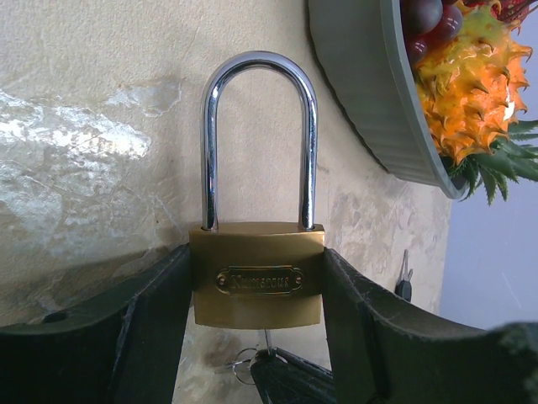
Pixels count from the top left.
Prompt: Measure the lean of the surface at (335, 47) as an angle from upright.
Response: Around 16°

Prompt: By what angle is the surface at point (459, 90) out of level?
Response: Around 62°

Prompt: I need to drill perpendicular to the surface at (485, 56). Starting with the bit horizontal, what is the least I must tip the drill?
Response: Around 44°

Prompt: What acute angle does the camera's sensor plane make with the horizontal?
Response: Around 49°

